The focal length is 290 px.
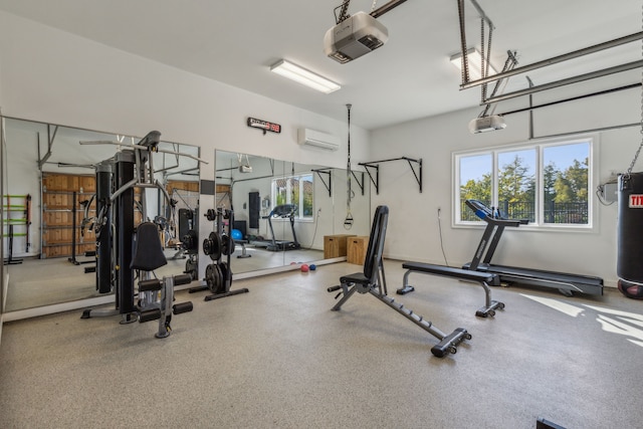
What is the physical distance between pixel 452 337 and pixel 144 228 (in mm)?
3032

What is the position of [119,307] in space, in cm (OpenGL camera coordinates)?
(-213, -98, -308)

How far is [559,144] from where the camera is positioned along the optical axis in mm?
4922

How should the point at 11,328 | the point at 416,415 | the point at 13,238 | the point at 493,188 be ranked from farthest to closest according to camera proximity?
the point at 493,188 → the point at 13,238 → the point at 11,328 → the point at 416,415

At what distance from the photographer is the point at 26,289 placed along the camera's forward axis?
135 inches

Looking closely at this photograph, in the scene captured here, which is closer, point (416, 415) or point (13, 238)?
point (416, 415)

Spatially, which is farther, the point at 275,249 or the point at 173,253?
the point at 275,249

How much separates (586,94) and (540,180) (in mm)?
1434

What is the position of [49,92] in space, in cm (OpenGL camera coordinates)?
(-301, 135, -324)

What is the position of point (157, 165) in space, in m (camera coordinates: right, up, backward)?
(-2.27, 0.68, -4.05)

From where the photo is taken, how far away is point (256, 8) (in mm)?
2996

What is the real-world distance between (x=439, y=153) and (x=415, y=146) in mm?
601

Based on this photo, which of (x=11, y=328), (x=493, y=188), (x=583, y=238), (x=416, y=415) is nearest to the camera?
(x=416, y=415)

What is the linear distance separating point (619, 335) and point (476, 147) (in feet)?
12.6

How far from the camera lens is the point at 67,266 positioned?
3789mm

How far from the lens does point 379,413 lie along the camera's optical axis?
68.6 inches

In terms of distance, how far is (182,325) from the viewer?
10.1 feet

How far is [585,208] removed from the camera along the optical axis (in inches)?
185

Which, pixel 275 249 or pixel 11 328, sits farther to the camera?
pixel 275 249

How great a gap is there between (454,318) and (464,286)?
1.60 m

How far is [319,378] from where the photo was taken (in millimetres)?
2111

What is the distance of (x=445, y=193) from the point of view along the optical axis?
6.19 m

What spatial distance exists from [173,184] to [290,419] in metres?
3.68
